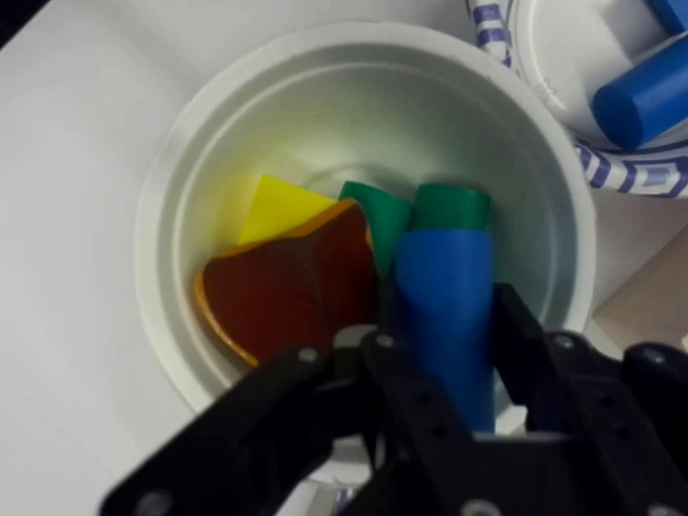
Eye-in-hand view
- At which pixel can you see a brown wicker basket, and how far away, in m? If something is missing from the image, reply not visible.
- not visible
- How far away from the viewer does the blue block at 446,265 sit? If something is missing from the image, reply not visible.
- 0.152 metres or so.
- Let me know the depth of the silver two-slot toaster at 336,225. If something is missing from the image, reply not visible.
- not visible
